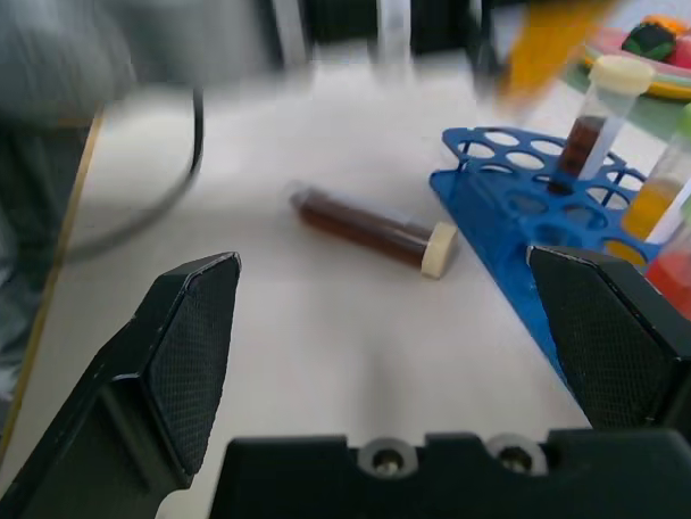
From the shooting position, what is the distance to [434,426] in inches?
8.02

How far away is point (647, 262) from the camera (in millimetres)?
245

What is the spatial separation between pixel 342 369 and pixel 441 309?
7.3 cm

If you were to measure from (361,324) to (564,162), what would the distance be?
0.18m

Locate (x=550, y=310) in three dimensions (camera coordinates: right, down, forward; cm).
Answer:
(4.4, 1.1, 9.6)

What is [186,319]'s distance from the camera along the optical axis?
7.3 cm

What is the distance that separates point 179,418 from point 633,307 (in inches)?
2.82

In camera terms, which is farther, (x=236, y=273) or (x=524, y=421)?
(x=524, y=421)

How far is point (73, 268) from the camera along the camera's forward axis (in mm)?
257

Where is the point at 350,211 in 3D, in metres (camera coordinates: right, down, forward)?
(0.003, -0.030, 0.285)

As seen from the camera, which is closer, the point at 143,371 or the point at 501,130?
the point at 143,371

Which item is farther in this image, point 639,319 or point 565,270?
point 565,270

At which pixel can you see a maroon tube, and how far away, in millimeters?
(372,229), 279 millimeters

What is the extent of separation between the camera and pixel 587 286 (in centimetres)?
8.1

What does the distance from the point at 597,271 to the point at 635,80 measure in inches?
9.49

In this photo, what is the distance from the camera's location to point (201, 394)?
7.7 centimetres

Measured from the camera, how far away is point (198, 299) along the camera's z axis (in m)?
0.08

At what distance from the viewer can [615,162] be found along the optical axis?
0.32m
